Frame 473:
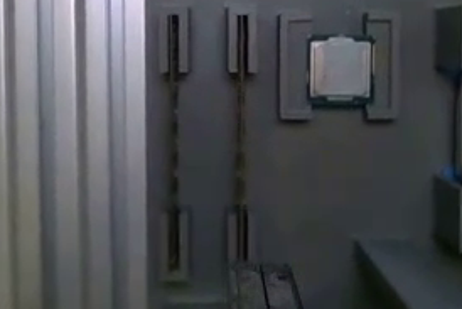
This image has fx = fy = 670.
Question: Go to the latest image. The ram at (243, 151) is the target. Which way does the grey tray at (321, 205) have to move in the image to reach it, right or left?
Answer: left

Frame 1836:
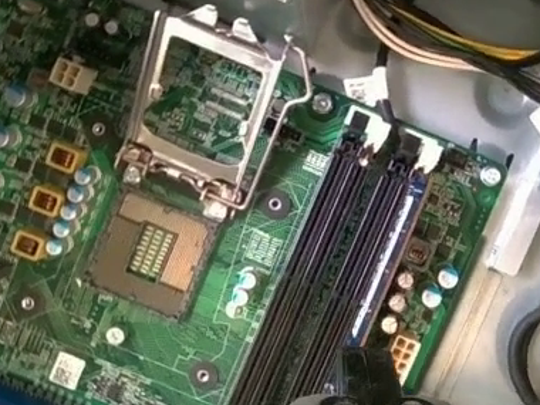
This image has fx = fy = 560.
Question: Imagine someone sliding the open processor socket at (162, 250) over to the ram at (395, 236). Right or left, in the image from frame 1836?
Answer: right

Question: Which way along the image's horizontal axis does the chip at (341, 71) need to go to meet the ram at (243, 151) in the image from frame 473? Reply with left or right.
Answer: left

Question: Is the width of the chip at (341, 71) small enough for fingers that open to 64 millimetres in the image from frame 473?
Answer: yes

